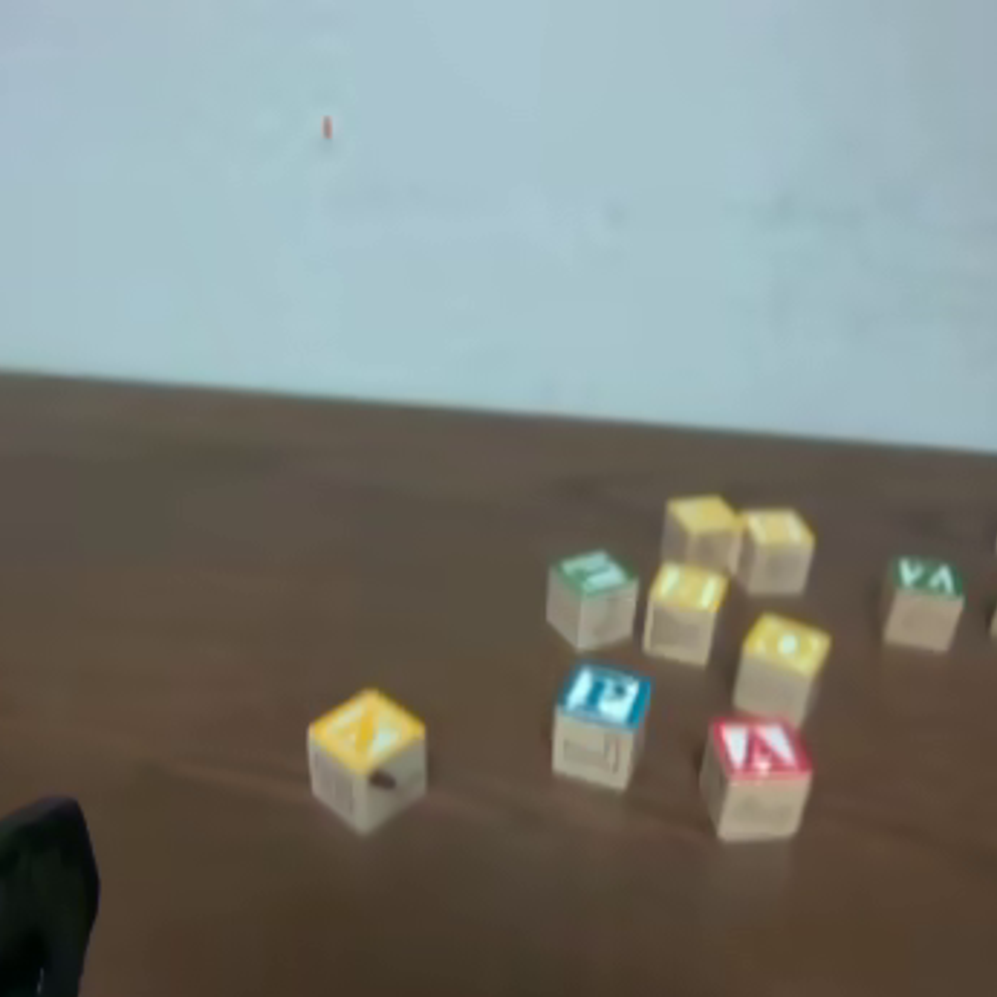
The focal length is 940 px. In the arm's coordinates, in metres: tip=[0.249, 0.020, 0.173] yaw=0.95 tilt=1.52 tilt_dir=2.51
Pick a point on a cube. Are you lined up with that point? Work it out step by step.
Cube: pixel (602, 706)
Going straight down, the gripper lands: below the image
Offset right in the image ≈ 0.030 m
Offset up in the image ≈ 0.196 m
Image right, in the arm's axes = (cos(yaw), sin(yaw)) = (cos(0.95), sin(0.95)) = (0.582, 0.813)
Image up, in the arm's axes = (-sin(yaw), cos(yaw)) = (-0.813, 0.582)
Move = offset right × image right + offset up × image up = 0.030 × (0.582, 0.813) + 0.196 × (-0.813, 0.582) = (-0.142, 0.138) m
Goal = tip + move = (0.249, 0.020) + (-0.142, 0.138) = (0.107, 0.158) m
Length of the move = √((-0.142)² + 0.138²) = 0.198 m
Lined up (within 0.02 m)? 0.198 ≥ 0.02, so no
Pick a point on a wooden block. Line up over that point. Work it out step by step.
Wooden block: pixel (371, 735)
Going straight down, the gripper lands: below the image
Offset right in the image ≈ -0.049 m
Offset up in the image ≈ 0.177 m
Image right, in the arm's axes = (cos(yaw), sin(yaw)) = (cos(0.95), sin(0.95)) = (0.582, 0.813)
Image up, in the arm's axes = (-sin(yaw), cos(yaw)) = (-0.813, 0.582)
Move = offset right × image right + offset up × image up = -0.049 × (0.582, 0.813) + 0.177 × (-0.813, 0.582) = (-0.172, 0.063) m
Goal = tip + move = (0.249, 0.020) + (-0.172, 0.063) = (0.077, 0.083) m
Length of the move = √((-0.172)² + 0.063²) = 0.183 m
Lined up to begin with (within 0.02 m)? 0.183 ≥ 0.02, so no
